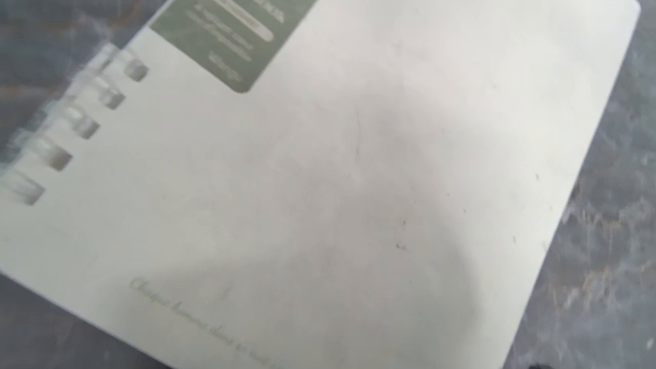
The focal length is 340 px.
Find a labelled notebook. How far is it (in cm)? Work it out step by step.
Position in the image: (295, 219)
Endpoints: (149, 22), (549, 241)
Size in pixels = √((549 − 149)² + (241 − 22)²) = 456 px
Physical size ≈ 16.1 cm
Depth = focal length × physical size / size in pixels = 340 × 16.1 / 456 = 12.0 cm
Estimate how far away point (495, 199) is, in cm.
13.3
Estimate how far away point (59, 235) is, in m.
0.095
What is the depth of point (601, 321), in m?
0.139
